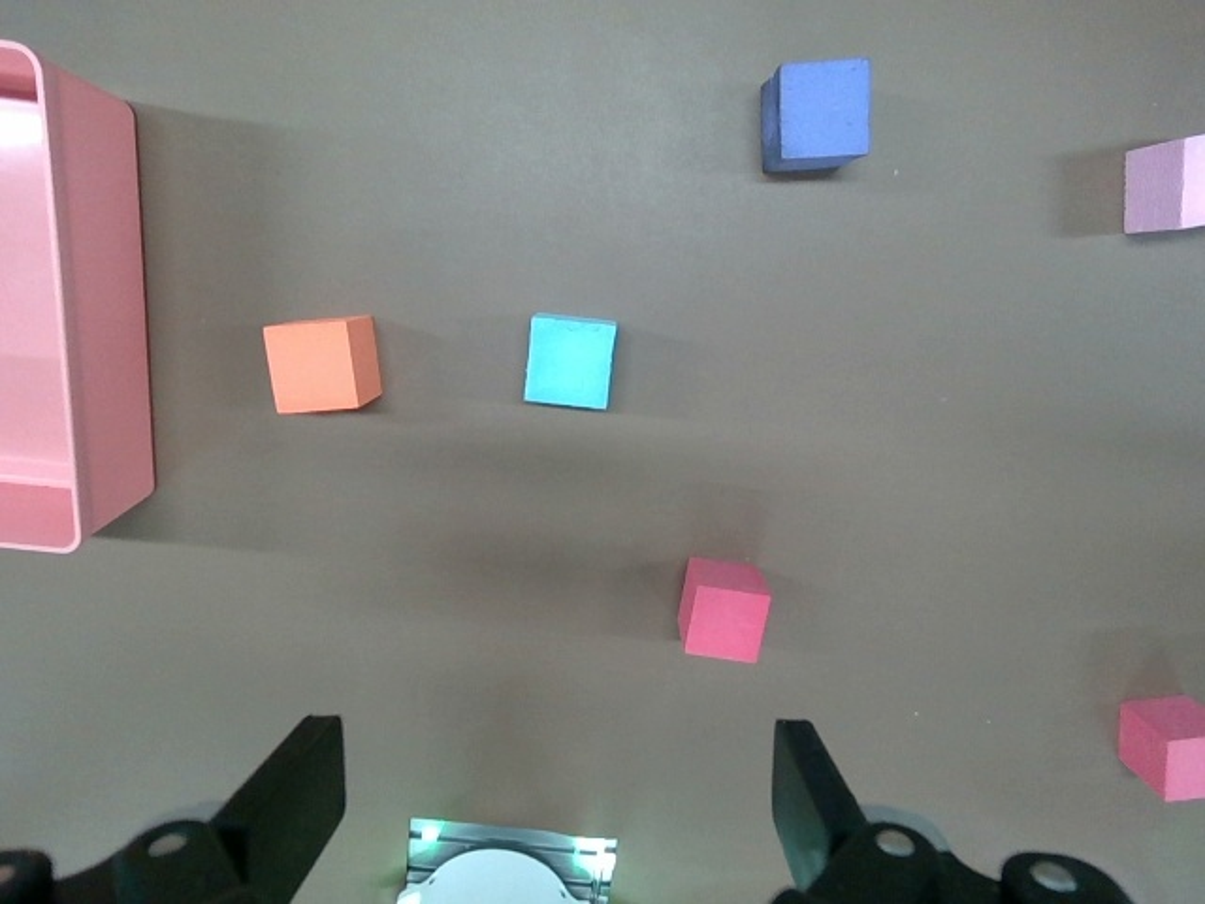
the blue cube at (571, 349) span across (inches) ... 2
